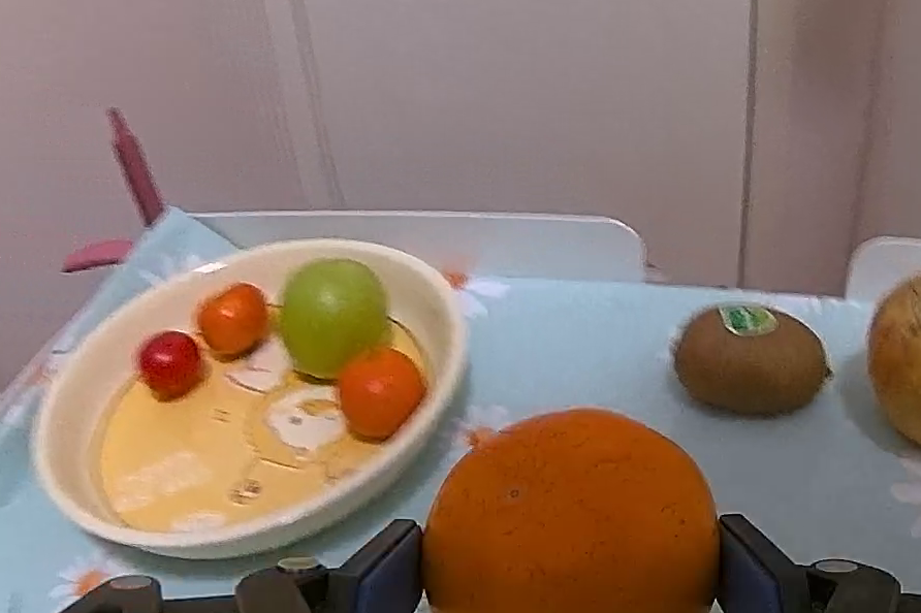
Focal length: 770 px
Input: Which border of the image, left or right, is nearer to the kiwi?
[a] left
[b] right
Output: b
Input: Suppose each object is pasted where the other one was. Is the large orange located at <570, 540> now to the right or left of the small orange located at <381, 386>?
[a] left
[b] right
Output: a
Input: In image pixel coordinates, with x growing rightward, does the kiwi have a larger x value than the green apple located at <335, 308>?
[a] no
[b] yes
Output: b
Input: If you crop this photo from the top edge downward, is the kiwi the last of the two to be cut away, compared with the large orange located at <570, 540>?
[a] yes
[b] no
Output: b
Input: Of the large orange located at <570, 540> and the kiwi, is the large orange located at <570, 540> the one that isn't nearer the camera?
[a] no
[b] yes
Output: a
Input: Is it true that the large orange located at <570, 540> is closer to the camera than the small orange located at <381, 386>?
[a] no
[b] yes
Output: b
